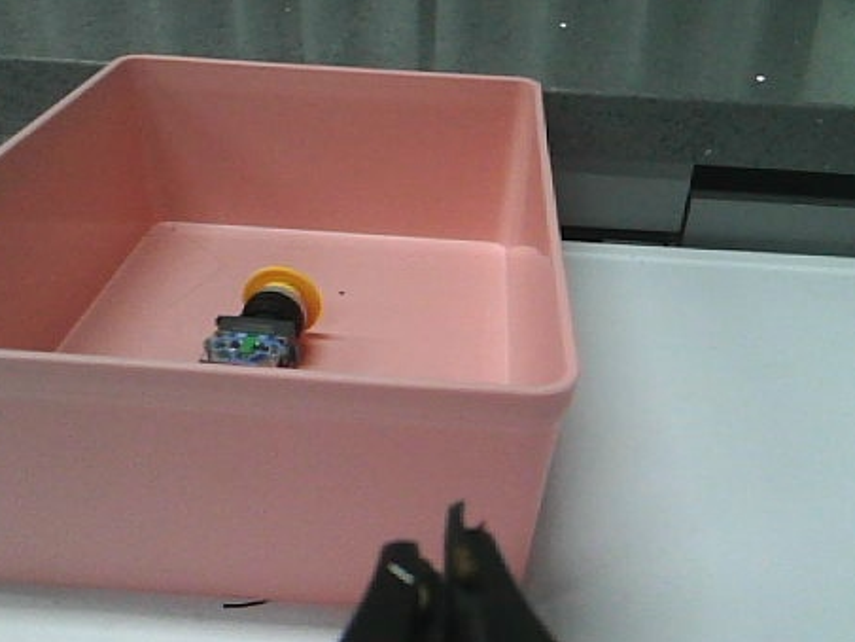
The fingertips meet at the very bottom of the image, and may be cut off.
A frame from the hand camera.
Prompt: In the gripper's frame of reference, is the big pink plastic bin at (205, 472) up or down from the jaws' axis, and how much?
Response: 63 millimetres down

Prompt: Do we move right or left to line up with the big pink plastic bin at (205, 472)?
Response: left

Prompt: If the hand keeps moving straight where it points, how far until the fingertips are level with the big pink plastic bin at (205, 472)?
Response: around 156 millimetres

